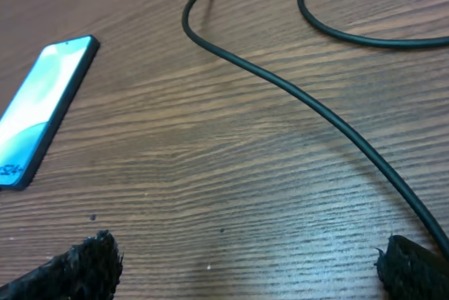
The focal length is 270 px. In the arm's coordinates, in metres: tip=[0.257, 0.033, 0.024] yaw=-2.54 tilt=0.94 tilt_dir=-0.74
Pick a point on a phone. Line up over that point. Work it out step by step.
Phone: at (30, 121)
Spot straight below the gripper: (279, 257)
Offset right in the image ~ -0.218 m
Offset up in the image ~ 0.113 m
Image right, in the arm's axes = (cos(yaw), sin(yaw)) = (cos(-2.54), sin(-2.54)) = (-0.824, -0.566)
Image up, in the arm's axes = (-sin(yaw), cos(yaw)) = (0.566, -0.824)
Move = offset right * image right + offset up * image up = -0.218 * (-0.824, -0.566) + 0.113 * (0.566, -0.824) = (0.244, 0.030) m
Target = tip + move = (0.257, 0.033) + (0.244, 0.030) = (0.501, 0.063) m
Distance to move = sqrt(0.244**2 + 0.030**2) = 0.246 m
Already lined up (within 0.02 m)? 0.246 >= 0.02, so no
